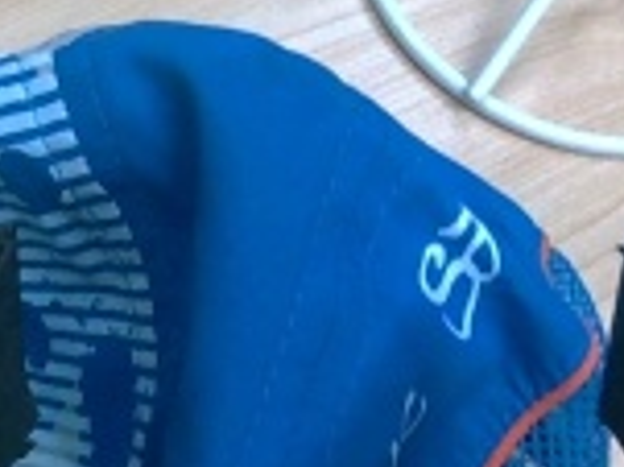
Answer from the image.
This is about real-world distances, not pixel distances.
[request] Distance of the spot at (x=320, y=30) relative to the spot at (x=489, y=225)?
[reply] Roughly 13.7 centimetres.
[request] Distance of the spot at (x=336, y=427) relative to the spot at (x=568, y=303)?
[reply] Roughly 4.4 centimetres.
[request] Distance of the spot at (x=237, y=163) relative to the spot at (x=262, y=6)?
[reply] Roughly 15.0 centimetres.
